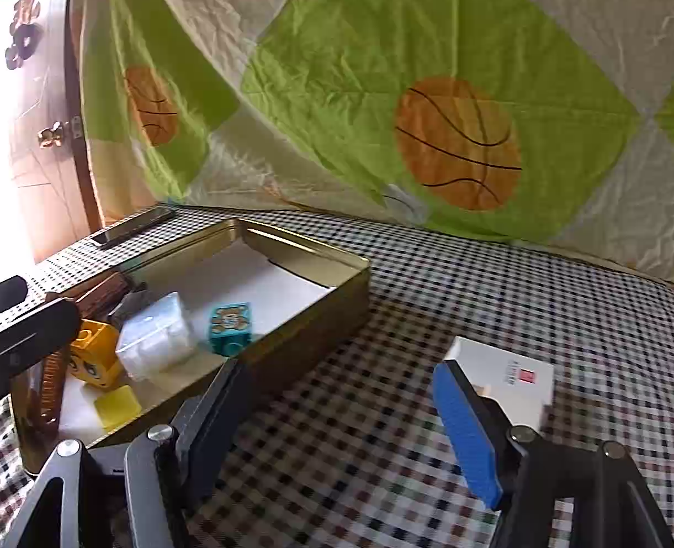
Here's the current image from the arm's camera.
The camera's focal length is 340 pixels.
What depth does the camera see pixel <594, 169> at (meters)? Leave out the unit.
0.293
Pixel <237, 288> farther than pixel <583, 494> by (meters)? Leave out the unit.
0.266
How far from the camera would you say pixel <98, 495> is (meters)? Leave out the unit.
0.054
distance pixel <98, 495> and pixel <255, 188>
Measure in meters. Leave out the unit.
0.501
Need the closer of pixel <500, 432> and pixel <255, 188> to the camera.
pixel <500, 432>
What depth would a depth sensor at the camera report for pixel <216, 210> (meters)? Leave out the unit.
0.555
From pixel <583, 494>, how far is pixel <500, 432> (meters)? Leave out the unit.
0.029
